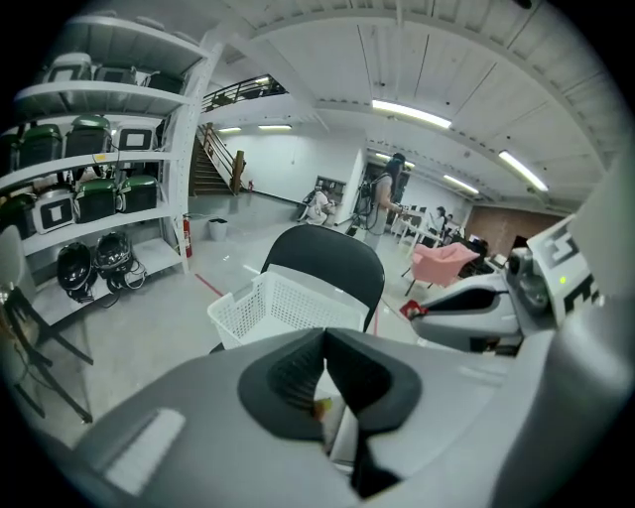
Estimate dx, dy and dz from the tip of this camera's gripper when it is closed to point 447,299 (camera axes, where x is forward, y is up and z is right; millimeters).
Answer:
(20, 4, 128)

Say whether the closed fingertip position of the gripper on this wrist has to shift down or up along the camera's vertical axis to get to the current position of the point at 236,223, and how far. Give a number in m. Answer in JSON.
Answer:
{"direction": "up", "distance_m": 0.579}

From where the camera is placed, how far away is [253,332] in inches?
18.22

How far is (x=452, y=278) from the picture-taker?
1506 millimetres

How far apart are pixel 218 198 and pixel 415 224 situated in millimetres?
4840

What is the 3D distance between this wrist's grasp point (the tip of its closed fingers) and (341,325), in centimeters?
38.9

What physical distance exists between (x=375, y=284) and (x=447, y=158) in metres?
4.792

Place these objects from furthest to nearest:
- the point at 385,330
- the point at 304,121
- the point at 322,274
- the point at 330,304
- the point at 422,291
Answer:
the point at 304,121, the point at 422,291, the point at 385,330, the point at 322,274, the point at 330,304

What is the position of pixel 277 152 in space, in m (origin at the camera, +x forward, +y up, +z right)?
(4.075, 3.204, -1.423)

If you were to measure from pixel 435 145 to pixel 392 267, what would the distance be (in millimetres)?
3236

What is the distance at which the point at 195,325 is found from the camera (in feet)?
2.443

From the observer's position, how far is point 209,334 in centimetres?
73.7

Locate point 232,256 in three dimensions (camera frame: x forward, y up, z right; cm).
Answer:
(159.5, -3.4, -105.1)

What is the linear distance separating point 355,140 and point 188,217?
4221mm

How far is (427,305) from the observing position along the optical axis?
0.139 m

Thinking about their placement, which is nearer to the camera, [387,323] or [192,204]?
[387,323]

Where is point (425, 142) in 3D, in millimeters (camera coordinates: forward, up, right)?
(2705, 2723, 2505)

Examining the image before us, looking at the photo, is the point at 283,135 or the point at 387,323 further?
the point at 283,135

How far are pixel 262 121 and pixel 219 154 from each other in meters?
1.725

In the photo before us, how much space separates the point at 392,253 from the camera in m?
3.283

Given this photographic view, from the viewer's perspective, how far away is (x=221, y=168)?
12.412ft

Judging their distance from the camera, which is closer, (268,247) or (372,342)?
(372,342)

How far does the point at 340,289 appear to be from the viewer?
19.96 inches

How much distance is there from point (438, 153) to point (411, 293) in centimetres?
383.4

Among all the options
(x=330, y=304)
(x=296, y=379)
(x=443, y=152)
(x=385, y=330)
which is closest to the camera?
(x=296, y=379)

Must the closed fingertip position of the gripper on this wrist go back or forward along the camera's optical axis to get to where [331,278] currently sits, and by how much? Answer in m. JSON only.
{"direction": "forward", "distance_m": 0.408}

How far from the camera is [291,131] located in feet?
12.352
